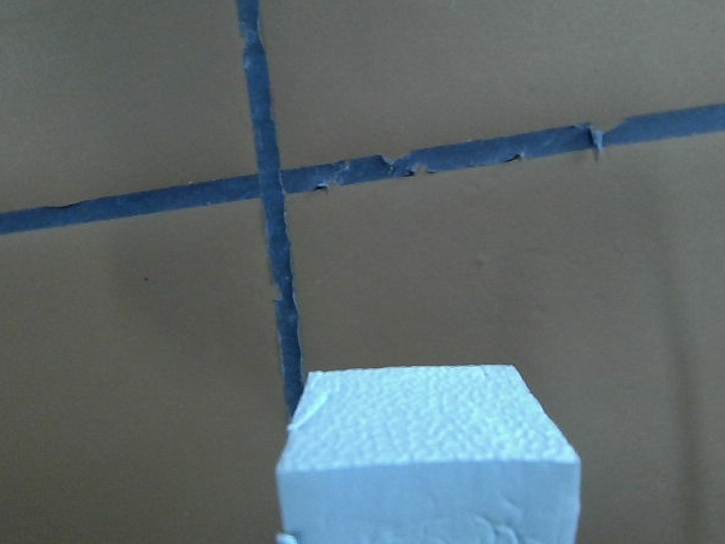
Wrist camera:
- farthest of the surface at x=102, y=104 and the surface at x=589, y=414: The surface at x=102, y=104.
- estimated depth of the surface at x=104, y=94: 9.5 inches.
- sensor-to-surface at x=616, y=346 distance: 8.1 inches.
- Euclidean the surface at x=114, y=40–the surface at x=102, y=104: 1.1 inches.
